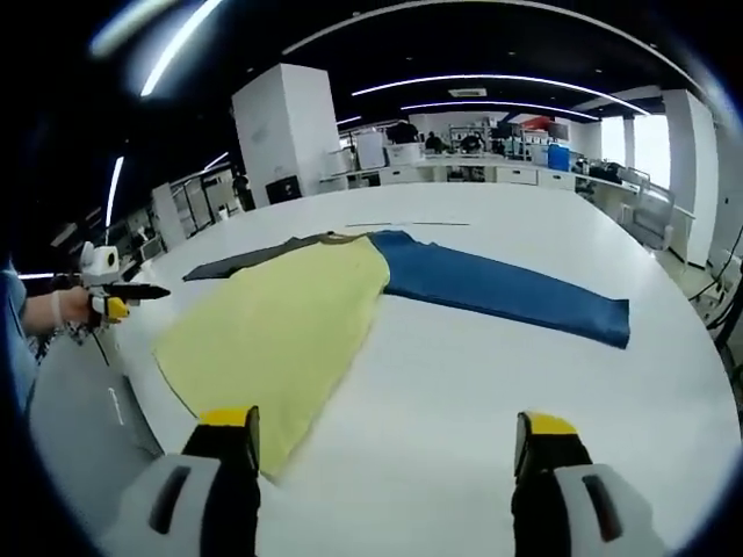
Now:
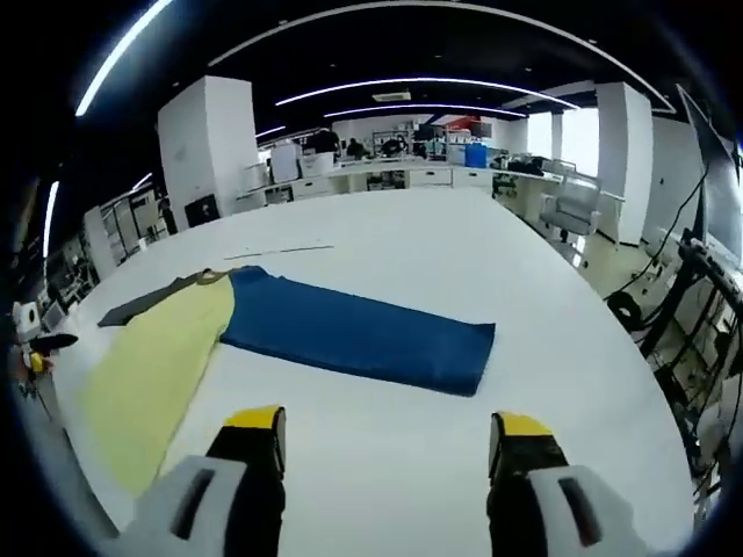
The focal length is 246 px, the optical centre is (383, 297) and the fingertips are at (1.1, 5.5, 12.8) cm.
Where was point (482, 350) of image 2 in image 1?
[623, 319]
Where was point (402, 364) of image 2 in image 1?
[573, 321]
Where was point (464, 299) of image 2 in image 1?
[590, 283]
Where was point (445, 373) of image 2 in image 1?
[605, 330]
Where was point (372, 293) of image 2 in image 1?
[522, 264]
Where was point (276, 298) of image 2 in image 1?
[436, 259]
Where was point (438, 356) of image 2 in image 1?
[596, 318]
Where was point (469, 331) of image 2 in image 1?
[610, 303]
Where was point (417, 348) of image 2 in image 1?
[580, 310]
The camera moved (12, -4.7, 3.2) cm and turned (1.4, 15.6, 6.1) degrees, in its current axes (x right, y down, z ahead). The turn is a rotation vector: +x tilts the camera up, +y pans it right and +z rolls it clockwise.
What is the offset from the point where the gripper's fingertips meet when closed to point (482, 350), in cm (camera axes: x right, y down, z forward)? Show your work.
Match in image 1: (623, 319)
Lens distortion: too large to triangulate
Estimated depth: about 20.5 cm
Right of the camera: about 8.9 cm
Down from the camera: about 4.8 cm
Offset = (right, down, depth) - fingertips = (8.9, 4.8, 20.5) - (1.1, 5.5, 12.8) = (7.8, -0.7, 7.7) cm
Is that point where the fingertips would close? no
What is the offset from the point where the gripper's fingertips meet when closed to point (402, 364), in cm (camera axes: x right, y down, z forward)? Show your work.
Match in image 1: (573, 321)
Lens distortion: too large to triangulate
Estimated depth: about 20.4 cm
Right of the camera: about 1.6 cm
Down from the camera: about 5.8 cm
Offset = (right, down, depth) - fingertips = (1.6, 5.8, 20.4) - (1.1, 5.5, 12.8) = (0.5, 0.3, 7.6) cm
Is that point where the fingertips would close? no
